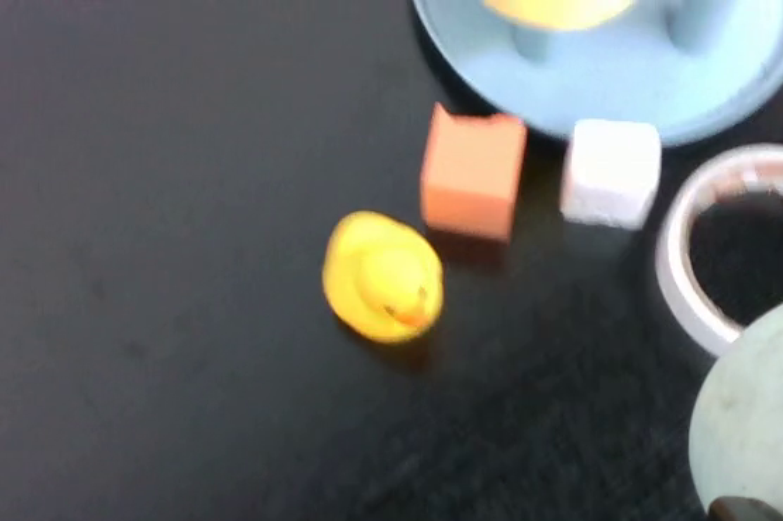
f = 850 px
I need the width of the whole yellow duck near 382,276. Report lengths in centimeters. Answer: 4.9 cm
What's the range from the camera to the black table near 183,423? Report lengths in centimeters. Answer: 33.2 cm
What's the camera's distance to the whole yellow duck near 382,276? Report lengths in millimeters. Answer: 321 mm
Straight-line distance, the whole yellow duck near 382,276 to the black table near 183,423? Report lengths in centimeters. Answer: 9.6 cm
